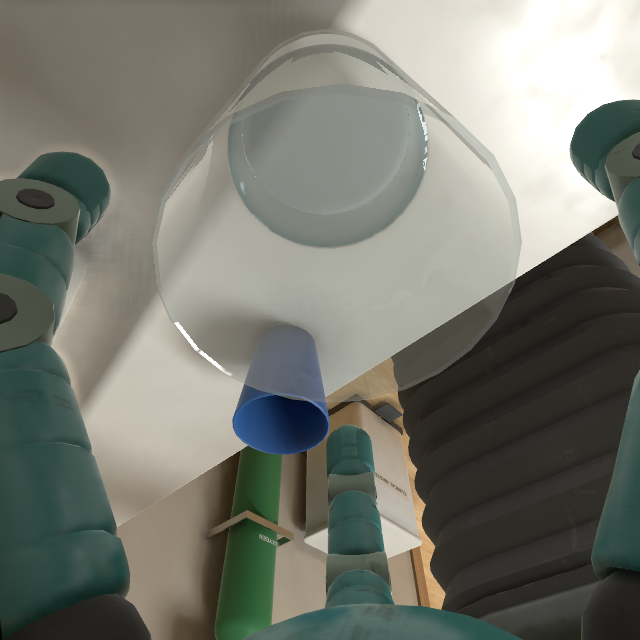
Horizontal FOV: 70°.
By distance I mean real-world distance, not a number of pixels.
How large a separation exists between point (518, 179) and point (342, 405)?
1548 millimetres

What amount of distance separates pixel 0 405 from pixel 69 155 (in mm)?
73

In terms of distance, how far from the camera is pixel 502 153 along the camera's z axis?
0.273 meters

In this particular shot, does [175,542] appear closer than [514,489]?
No

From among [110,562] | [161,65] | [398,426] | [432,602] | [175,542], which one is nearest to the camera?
[110,562]

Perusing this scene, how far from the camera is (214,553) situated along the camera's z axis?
50.77 inches

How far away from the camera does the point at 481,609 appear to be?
33.9cm

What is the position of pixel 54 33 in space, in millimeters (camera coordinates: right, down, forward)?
(-136, -147, 233)

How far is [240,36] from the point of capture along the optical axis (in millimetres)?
234

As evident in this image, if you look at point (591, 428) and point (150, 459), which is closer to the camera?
point (591, 428)

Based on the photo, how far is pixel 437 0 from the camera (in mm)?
226

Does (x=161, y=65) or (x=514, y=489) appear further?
(x=514, y=489)

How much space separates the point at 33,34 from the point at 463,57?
224 millimetres

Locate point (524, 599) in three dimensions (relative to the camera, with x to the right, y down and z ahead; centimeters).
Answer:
(14.5, 19.8, 32.2)

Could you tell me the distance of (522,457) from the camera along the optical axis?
388 millimetres

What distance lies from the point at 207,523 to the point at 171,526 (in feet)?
0.402

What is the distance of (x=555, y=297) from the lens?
0.475 m

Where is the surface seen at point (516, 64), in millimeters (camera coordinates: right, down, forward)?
(105, -137, 244)

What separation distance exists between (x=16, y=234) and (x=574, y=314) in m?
0.471

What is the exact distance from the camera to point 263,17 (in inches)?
9.03

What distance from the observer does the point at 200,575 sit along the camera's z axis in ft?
4.007

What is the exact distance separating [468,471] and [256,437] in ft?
0.698

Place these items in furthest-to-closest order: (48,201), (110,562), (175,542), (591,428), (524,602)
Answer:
(175,542) → (591,428) → (524,602) → (48,201) → (110,562)
